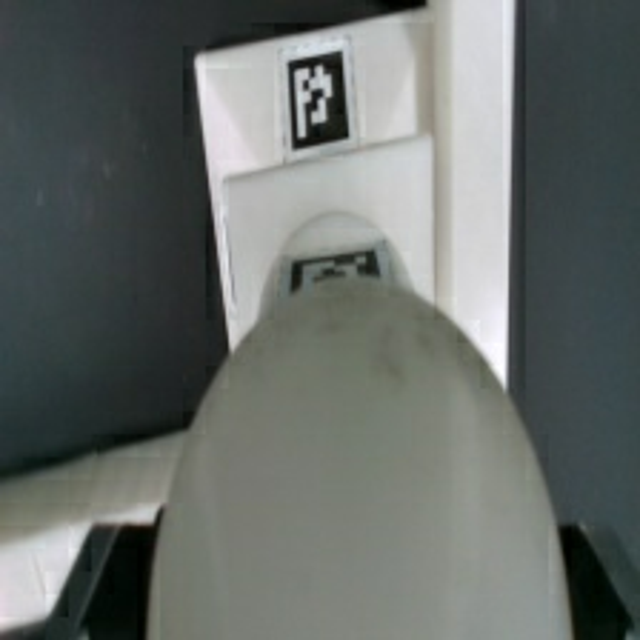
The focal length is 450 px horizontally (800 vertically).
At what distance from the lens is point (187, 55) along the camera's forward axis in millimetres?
170

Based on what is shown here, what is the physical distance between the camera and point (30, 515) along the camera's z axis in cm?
17.7

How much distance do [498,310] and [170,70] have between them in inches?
5.24

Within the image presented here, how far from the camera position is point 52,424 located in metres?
0.198

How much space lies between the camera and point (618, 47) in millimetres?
179

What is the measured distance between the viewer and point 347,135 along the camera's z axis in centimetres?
15.9

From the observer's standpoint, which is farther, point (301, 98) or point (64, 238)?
point (64, 238)

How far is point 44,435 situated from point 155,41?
110 mm

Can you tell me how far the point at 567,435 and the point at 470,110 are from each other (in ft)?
0.381

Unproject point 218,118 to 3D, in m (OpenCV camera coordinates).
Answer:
(-0.039, -0.040, 0.165)

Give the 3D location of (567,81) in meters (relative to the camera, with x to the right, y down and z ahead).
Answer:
(0.097, -0.052, 0.181)

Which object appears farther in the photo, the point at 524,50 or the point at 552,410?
the point at 552,410

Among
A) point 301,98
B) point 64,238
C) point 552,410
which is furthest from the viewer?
point 552,410

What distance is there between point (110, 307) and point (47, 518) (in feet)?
0.169

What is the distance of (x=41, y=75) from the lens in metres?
0.168

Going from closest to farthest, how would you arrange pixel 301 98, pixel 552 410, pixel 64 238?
pixel 301 98 → pixel 64 238 → pixel 552 410

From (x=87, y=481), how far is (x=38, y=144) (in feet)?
0.253

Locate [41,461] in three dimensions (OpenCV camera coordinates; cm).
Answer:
(-12.5, 3.7, 20.1)

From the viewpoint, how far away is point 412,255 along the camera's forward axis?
0.418ft

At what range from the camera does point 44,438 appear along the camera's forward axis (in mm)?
199

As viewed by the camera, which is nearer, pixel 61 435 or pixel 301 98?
pixel 301 98

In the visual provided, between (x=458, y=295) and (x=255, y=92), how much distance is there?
85 millimetres

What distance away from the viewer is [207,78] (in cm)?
16.2
